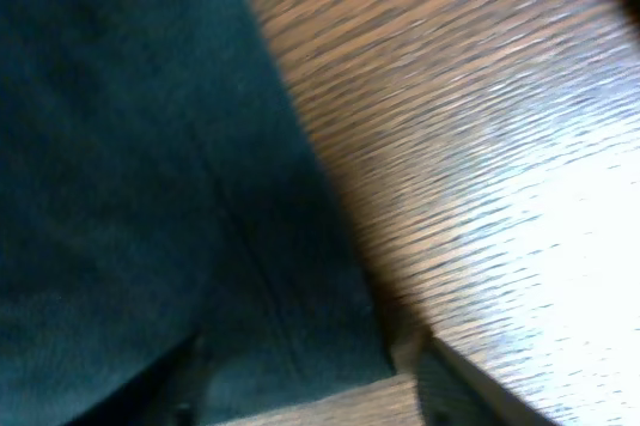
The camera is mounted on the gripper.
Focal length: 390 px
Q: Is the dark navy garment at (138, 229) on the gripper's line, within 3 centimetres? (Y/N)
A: N
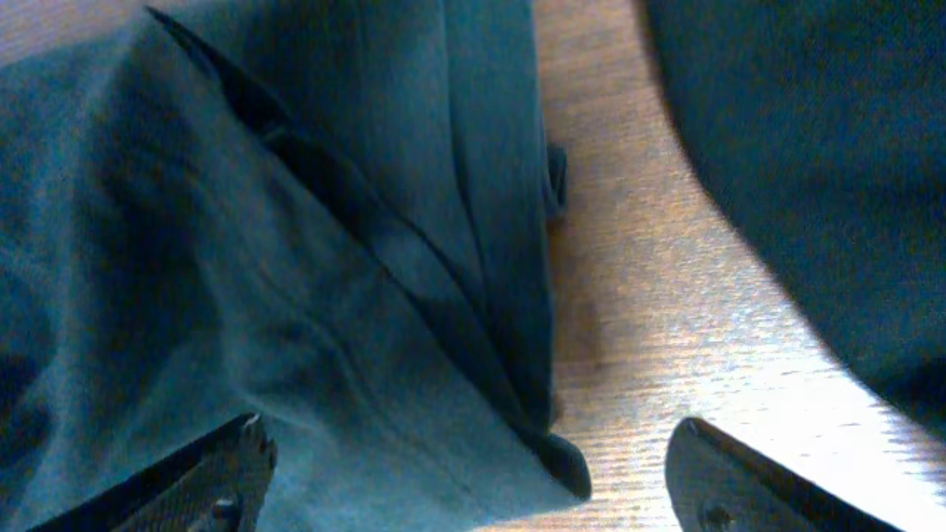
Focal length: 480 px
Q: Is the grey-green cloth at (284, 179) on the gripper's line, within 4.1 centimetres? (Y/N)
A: N
